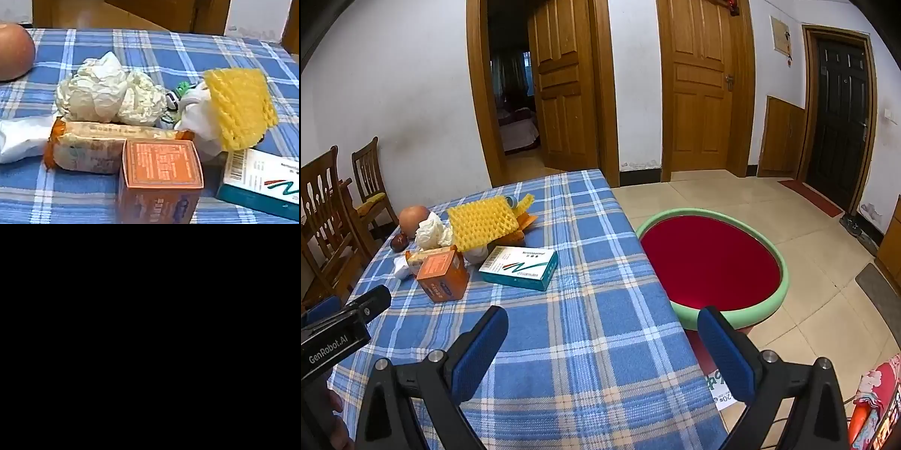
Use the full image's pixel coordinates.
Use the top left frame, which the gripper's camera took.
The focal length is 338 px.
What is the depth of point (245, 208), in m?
0.242
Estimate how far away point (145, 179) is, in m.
0.203
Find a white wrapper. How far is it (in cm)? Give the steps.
Location: (21, 139)
Endpoints: (22, 117), (25, 157)
Apparent size = sqrt((25 - 22)**2 + (157 - 117)**2) = 40 px
True size ~ 3.1 cm
Depth = focal length * true size / apparent size = 338 * 3.1 / 40 = 26.2 cm
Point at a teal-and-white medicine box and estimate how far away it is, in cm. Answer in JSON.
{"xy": [273, 185], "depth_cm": 23.4}
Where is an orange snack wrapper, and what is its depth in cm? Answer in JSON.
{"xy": [103, 147], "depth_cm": 23.8}
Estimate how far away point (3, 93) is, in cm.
34.9
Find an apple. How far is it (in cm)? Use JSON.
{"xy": [2, 51], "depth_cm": 33.5}
